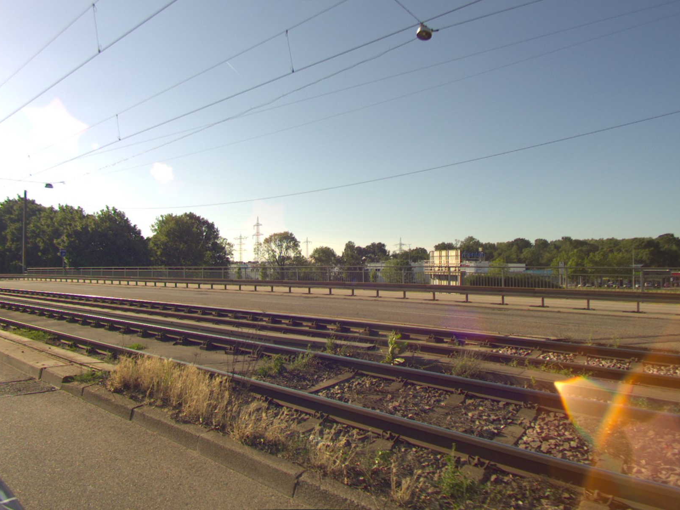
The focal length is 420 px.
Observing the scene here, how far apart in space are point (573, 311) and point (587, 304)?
2.59m

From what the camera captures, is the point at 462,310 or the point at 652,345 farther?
the point at 462,310

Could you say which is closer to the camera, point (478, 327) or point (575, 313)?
point (478, 327)

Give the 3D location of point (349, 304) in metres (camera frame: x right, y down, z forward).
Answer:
(0.36, 1.84, 16.14)

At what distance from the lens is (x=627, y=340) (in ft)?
27.6

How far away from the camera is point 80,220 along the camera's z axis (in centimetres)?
5521

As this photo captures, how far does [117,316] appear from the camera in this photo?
10.3 meters

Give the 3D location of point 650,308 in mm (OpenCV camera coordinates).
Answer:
(10221, 1705, 14792)

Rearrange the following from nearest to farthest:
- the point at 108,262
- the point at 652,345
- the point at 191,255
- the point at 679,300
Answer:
the point at 652,345 → the point at 679,300 → the point at 108,262 → the point at 191,255

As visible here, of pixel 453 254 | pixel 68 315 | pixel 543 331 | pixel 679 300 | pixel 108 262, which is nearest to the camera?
pixel 543 331

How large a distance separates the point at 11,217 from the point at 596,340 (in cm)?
8977

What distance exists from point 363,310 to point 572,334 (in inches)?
241

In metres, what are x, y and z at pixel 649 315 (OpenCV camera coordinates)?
(8.93, 1.70, 12.98)

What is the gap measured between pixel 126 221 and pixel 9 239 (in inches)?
785

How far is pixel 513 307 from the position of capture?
15.1 m

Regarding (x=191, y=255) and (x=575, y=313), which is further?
(x=191, y=255)

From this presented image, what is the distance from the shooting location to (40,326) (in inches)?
373

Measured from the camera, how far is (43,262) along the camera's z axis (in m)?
56.5

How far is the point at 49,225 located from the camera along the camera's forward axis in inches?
2167

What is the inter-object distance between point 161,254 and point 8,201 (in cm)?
3085

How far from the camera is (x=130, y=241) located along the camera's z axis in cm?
5724

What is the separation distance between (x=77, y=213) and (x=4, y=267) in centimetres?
1740

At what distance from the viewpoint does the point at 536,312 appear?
566 inches
